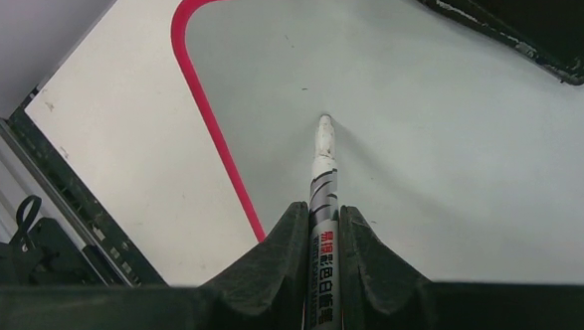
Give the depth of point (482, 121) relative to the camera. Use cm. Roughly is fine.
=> 17 cm.
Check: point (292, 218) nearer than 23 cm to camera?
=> Yes.
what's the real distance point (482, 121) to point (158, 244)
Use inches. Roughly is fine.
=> 14 in.
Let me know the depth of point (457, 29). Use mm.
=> 149 mm.
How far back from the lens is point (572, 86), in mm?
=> 154 mm.
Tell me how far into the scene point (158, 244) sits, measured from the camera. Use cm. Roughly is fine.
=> 45 cm.
